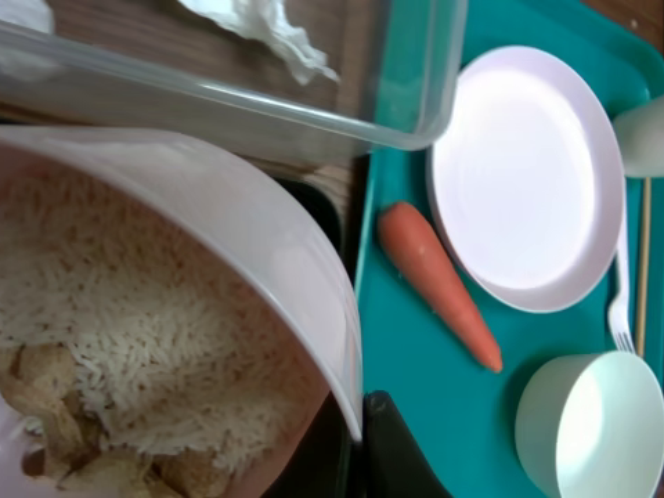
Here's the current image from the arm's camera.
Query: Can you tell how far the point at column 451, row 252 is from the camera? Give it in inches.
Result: 11.2 in
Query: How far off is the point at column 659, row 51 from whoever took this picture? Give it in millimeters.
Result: 413 mm
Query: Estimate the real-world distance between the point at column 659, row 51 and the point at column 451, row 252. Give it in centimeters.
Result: 33.5 cm
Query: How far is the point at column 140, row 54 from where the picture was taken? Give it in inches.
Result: 9.0 in
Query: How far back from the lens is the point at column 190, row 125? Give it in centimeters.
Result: 20.3 cm
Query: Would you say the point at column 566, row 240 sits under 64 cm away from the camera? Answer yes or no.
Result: yes
